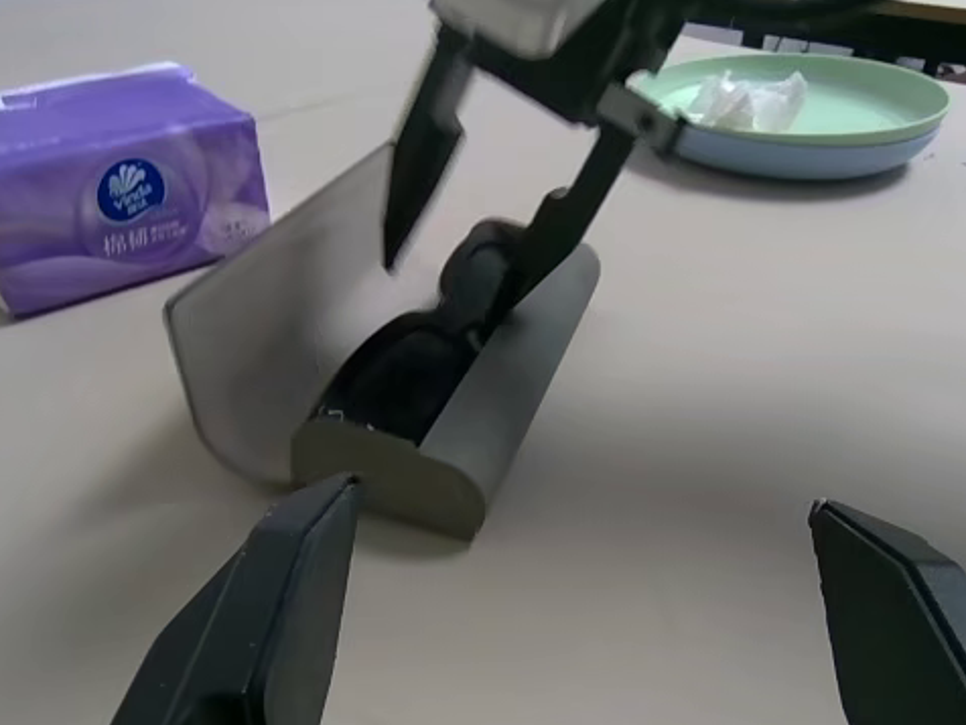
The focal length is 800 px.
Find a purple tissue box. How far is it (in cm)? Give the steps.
Position in the image: (82, 177)
Endpoints: (69, 80), (102, 295)
Size in pixels = √((102 - 69)² + (295 - 80)²) = 218 px
Real size ≈ 9.3 cm
Distance from the camera = focal length × real size / size in pixels = 800 × 9.3 / 218 = 34.1 cm
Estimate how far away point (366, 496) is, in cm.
23.4
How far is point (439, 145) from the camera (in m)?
0.26
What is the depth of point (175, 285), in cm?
35.1
